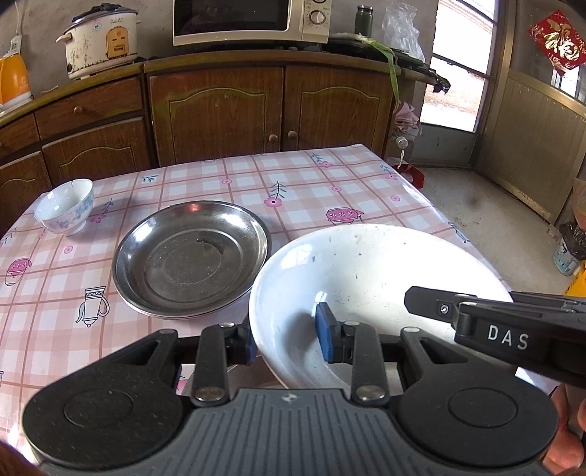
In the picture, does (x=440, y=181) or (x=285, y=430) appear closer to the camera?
(x=285, y=430)

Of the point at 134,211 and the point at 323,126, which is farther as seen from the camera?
the point at 323,126

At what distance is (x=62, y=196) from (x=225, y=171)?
0.350m

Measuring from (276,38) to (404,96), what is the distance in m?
0.753

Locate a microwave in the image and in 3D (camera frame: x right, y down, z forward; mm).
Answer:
(249,20), at (-119, -651, 564)

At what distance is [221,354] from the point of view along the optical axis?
80 mm

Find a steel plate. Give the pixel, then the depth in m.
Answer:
(190, 256), 0.356 m

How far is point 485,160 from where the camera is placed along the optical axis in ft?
5.790

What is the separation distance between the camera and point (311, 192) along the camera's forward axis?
51.0 centimetres

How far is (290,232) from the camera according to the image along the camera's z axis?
0.415 metres

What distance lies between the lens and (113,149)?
639 millimetres

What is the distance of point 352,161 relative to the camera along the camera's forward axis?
624mm

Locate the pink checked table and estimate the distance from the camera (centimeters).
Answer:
[311, 182], 53.5 centimeters

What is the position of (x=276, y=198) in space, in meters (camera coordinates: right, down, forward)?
(-0.026, -0.092, 0.485)

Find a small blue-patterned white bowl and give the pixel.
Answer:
(66, 206)

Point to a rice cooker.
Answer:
(98,38)

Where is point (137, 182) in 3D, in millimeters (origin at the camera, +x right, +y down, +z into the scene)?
(-327, -143, 506)

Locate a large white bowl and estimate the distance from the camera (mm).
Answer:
(366, 278), 188 mm

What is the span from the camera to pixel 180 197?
472 millimetres

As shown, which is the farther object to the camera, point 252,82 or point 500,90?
point 500,90

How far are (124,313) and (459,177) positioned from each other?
7.066ft

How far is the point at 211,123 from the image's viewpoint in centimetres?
68.6

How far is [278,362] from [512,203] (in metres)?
2.265
